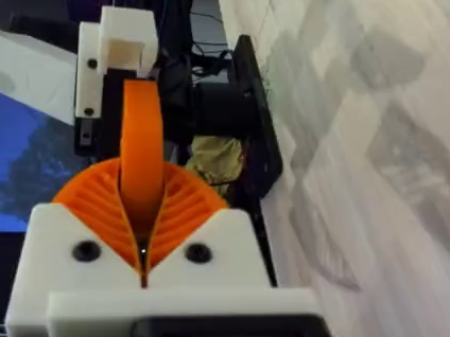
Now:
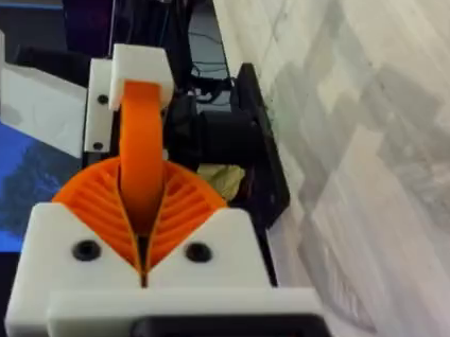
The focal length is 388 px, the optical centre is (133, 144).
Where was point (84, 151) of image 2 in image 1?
[76, 117]
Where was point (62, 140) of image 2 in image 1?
[54, 106]
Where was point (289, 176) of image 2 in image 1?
[282, 145]
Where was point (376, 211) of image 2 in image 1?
[363, 172]
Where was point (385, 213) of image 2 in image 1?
[371, 174]
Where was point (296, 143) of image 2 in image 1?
[290, 112]
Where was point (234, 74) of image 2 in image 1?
[231, 47]
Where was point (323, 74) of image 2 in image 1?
[316, 41]
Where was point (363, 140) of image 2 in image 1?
[352, 103]
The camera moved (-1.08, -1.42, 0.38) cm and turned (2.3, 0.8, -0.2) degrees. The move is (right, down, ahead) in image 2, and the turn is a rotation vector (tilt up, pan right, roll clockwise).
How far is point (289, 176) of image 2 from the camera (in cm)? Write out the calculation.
Same point in image 1: (282, 145)
Lens distortion: small
Without the rotation = (282, 145) rotated by (-2.3, -0.8, 0.2) degrees = (276, 161)
Disparity in y = 161 − 176 = -15 px
Pixels from centre = 161 − 144 = 17 px
Depth = (focal length × move down − pixels from centre × move ahead) ÷ disparity = (388 × (-1.42) − 17 × 0.38) ÷ (-15) = (-550.96 − 6.46) ÷ (-15) = -557.42 ÷ (-15) = 37.2 cm
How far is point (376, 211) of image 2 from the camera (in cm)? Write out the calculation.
Same point in image 1: (363, 172)
Lens distortion: small
Without the rotation = (363, 172) rotated by (-2.3, -0.8, 0.2) degrees = (356, 188)
Disparity in y = 188 − 211 = -23 px
Pixels from centre = 188 − 144 = 44 px
Depth = (focal length × move down − pixels from centre × move ahead) ÷ disparity = (388 × (-1.42) − 44 × 0.38) ÷ (-23) = (-550.96 − 16.72) ÷ (-23) = -567.68 ÷ (-23) = 24.7 cm
